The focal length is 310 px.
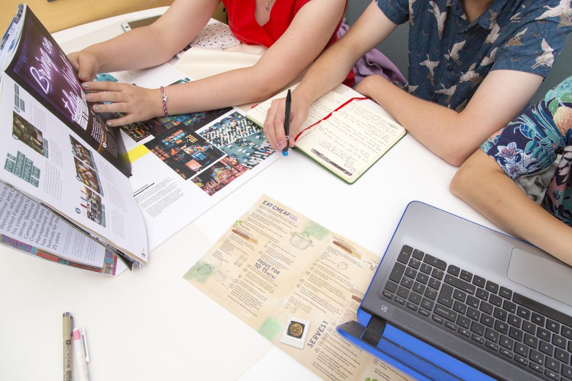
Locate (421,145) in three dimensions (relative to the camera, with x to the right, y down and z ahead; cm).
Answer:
(31, -10, 72)

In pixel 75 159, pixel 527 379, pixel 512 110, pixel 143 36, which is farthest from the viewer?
pixel 143 36

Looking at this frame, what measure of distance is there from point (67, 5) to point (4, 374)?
1.11m

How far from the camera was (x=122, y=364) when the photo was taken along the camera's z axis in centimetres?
45

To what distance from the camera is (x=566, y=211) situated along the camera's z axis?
24.9 inches

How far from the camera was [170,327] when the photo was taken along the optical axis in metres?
0.48

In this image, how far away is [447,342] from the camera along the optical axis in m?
0.44

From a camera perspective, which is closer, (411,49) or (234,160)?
(234,160)

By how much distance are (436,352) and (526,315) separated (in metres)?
0.15

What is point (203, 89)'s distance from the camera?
2.55ft

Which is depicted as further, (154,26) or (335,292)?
(154,26)

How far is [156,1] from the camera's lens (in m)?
1.22

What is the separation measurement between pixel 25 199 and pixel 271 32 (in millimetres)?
785

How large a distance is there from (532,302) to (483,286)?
0.22 feet

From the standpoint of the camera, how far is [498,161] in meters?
0.61

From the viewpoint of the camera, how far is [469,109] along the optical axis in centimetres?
68

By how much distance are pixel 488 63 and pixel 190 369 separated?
93 centimetres

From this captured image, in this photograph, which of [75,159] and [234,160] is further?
[234,160]

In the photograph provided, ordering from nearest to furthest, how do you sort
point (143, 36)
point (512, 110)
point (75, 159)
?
point (75, 159), point (512, 110), point (143, 36)

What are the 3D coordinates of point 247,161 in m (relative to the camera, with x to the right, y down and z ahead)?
(-0.08, -0.06, 0.69)

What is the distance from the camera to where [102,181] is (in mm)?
555

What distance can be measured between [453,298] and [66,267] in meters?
0.64

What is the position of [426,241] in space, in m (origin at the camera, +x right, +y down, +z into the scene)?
(0.24, 0.09, 0.54)
